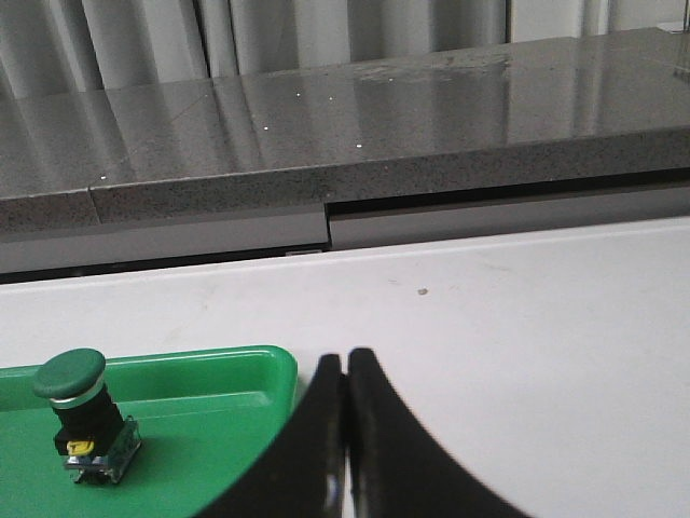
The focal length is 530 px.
How far away does point x=490, y=413 sit from the point where this was shot? (Unit: cm) Just the number. 34.2
How far away does point x=359, y=32 sit from the point where this was shot? (Unit: cm) Just the number. 115.1
How far away does point x=163, y=412 sit from the point where this was shot? (Unit: cm) Just the number. 37.3
How far away does point x=228, y=302 sit from the point where this was shot? (Unit: cm) Just the number. 49.3
How far away does point x=388, y=412 sit from the point where this was shot? (Unit: cm) Just the number. 8.5
